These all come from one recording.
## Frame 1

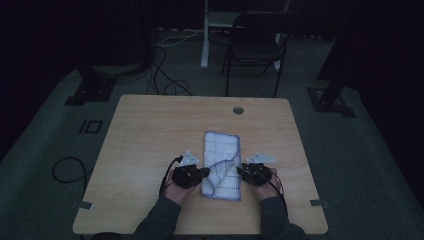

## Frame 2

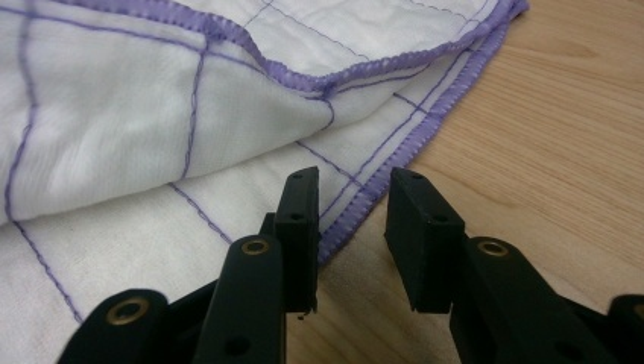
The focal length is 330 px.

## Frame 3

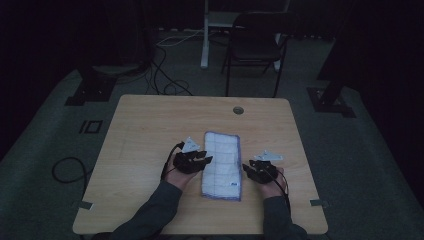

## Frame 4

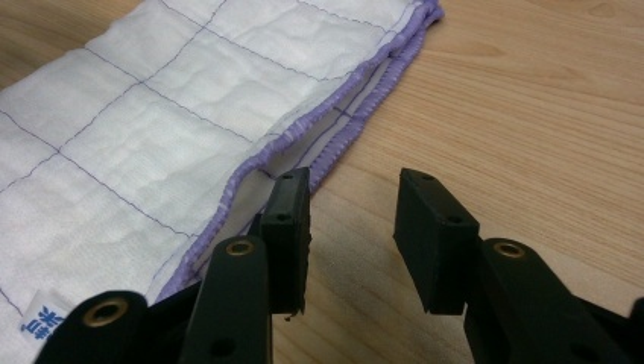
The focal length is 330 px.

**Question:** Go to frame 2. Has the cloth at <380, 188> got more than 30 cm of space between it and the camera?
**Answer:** no

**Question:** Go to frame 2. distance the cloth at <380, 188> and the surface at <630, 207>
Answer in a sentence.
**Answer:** Going straight from the cloth at <380, 188> to the surface at <630, 207> covers 8.5 cm.

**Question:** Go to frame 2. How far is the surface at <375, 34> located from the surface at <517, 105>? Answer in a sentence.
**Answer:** The 3D distance between the surface at <375, 34> and the surface at <517, 105> comes to 6.7 cm.

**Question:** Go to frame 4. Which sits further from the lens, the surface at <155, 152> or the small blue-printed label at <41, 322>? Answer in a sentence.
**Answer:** Comparing the small blue-printed label at <41, 322> with the surface at <155, 152>, the object at greater depth is the surface at <155, 152>.

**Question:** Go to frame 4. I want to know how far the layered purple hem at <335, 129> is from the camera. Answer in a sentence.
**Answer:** The camera sees the layered purple hem at <335, 129> at a depth of 14.1 cm.

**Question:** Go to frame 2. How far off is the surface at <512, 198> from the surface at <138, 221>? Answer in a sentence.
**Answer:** Measured point to point, the surface at <138, 221> and the surface at <512, 198> are 12.8 cm apart.

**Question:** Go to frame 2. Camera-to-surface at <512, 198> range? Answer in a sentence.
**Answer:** The distance from the camera to the surface at <512, 198> comes out to 11.5 cm.

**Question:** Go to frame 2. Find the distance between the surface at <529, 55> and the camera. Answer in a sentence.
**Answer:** Relative to the camera, the surface at <529, 55> sits at a depth of 15.0 cm.

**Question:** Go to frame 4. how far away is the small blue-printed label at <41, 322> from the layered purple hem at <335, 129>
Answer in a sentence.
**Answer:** From the layered purple hem at <335, 129> to the small blue-printed label at <41, 322> it is 11.8 cm.

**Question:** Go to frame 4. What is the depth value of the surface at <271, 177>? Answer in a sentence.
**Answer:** The distance from the camera to the surface at <271, 177> comes out to 11.7 cm.

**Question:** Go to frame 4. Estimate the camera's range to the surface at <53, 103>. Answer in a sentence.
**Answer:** The picture puts the surface at <53, 103> at a depth of 14.5 cm.

